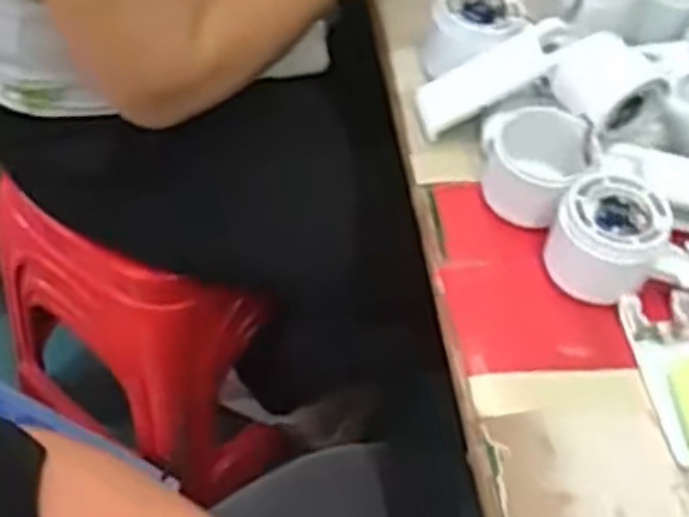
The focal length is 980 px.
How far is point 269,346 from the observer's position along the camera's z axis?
3.234ft

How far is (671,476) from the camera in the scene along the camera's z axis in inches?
19.43

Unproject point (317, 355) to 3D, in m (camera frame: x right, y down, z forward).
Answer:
(-0.027, 0.096, 0.965)

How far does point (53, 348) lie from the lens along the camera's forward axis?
1.238 m

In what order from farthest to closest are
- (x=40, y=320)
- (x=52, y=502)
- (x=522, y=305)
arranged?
(x=40, y=320), (x=522, y=305), (x=52, y=502)

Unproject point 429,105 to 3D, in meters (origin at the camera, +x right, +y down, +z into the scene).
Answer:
(0.055, -0.098, 0.643)

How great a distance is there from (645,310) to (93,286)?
1.895 feet

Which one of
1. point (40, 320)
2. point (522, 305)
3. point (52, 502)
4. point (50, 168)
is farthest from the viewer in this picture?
point (40, 320)

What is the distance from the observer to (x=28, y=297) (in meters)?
1.045

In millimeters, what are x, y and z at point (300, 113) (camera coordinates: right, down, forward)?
(-37, -118, 810)

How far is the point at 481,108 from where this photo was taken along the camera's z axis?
0.627m

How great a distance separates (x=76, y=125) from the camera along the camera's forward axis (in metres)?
0.800

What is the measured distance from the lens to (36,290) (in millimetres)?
1021

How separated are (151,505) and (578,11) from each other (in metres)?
0.438

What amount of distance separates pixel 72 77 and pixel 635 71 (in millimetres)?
414

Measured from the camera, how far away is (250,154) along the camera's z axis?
79.9 centimetres

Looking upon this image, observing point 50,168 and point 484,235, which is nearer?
point 484,235

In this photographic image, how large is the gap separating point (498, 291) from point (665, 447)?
12.4 centimetres

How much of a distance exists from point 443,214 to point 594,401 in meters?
0.152

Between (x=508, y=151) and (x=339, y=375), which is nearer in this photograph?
(x=508, y=151)

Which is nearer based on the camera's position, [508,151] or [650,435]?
[650,435]

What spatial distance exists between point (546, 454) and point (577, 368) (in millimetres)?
61

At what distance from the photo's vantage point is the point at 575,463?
492 mm
